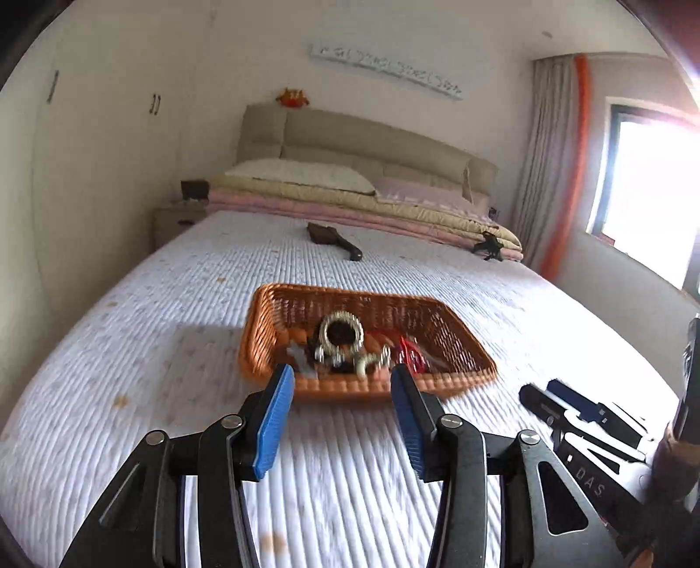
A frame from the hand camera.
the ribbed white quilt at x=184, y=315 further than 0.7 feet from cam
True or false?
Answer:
True.
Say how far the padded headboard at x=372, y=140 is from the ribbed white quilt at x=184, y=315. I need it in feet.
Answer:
Approximately 5.4 feet.
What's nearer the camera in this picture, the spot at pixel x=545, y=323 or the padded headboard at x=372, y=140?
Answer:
The spot at pixel x=545, y=323.
